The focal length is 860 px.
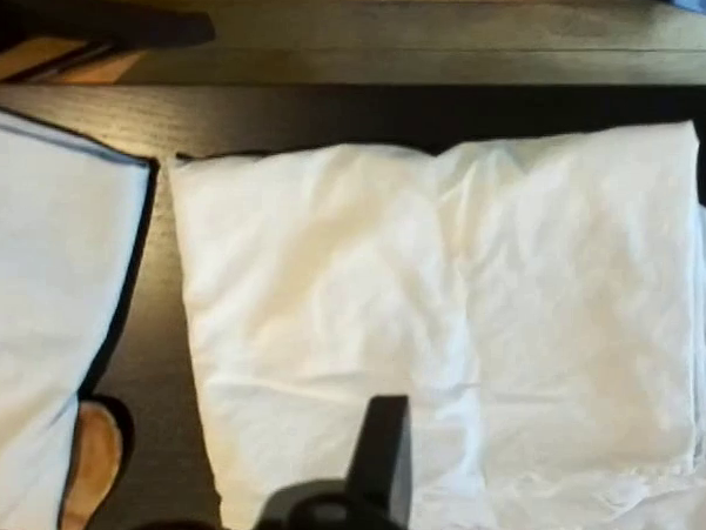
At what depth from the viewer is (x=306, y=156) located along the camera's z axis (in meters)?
0.537

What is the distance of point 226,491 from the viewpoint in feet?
1.911

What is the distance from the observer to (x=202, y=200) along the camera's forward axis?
0.547m

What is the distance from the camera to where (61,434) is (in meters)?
0.579

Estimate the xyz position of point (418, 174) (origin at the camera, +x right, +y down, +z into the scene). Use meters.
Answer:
(0.040, -0.054, 0.521)

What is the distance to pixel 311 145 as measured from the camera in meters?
0.551

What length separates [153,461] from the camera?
599mm

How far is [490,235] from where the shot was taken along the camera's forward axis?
528 mm

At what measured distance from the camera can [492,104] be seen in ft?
1.759

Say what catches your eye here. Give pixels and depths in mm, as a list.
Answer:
- towel (455, 327): 550 mm

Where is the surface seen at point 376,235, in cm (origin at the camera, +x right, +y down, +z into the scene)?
(1.5, -1.8, 53.7)

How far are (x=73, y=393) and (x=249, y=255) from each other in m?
0.142

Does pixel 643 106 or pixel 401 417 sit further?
pixel 643 106

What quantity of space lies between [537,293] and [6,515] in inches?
14.84

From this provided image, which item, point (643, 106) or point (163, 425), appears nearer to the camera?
point (643, 106)

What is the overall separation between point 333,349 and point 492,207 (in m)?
0.139

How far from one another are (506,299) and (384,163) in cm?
11.4

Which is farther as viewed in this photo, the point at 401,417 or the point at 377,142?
the point at 377,142
